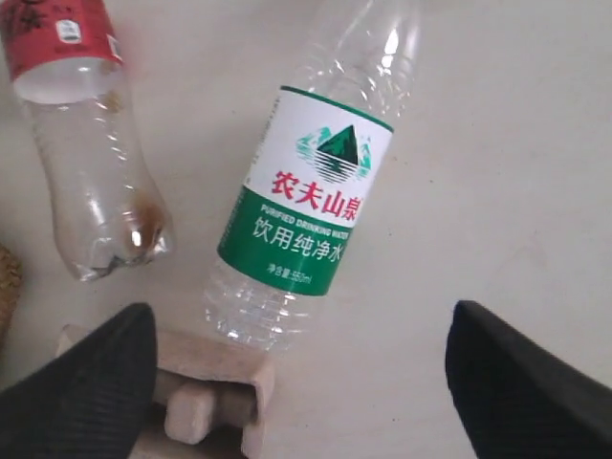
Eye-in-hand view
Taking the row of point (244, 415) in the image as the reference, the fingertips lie above it.
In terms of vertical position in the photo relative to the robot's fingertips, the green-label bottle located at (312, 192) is further up.
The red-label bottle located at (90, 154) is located 23.8 cm from the end effector's fingertips.
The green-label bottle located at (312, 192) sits 10.4 cm from the gripper's fingertips.
